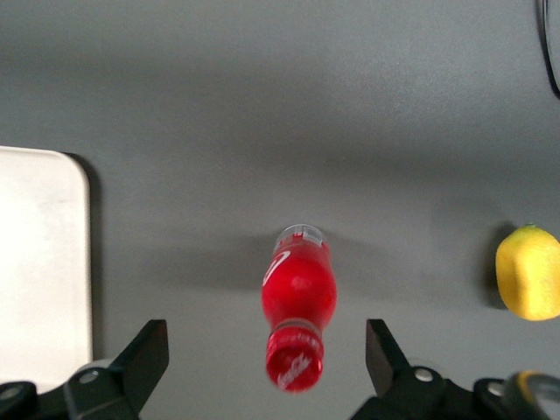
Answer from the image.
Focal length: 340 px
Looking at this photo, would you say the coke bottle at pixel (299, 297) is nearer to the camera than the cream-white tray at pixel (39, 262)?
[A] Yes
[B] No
A
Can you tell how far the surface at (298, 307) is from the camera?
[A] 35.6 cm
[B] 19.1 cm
B
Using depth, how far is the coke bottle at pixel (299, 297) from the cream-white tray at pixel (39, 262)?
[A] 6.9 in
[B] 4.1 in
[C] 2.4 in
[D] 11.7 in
D
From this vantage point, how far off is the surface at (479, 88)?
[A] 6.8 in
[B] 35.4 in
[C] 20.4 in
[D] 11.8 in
D
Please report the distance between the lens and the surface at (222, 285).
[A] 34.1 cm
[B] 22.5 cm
A
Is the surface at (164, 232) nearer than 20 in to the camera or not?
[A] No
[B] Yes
B
